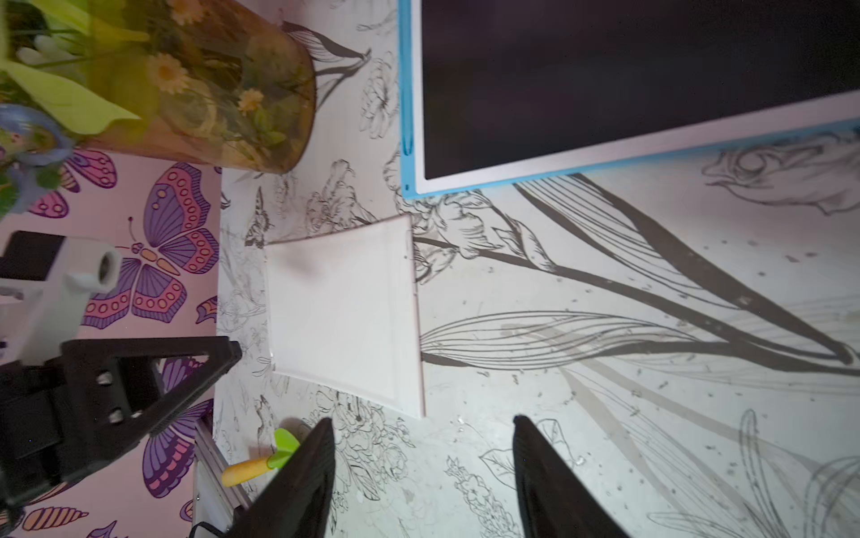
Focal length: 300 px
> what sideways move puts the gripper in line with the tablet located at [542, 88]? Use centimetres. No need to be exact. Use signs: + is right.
7
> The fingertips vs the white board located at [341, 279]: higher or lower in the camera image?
lower
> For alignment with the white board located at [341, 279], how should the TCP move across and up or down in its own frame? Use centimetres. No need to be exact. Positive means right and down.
(-8, 6)
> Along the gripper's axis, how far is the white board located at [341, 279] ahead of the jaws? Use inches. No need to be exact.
8
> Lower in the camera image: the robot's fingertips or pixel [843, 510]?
pixel [843, 510]
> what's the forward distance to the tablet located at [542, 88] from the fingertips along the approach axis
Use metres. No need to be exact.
0.14
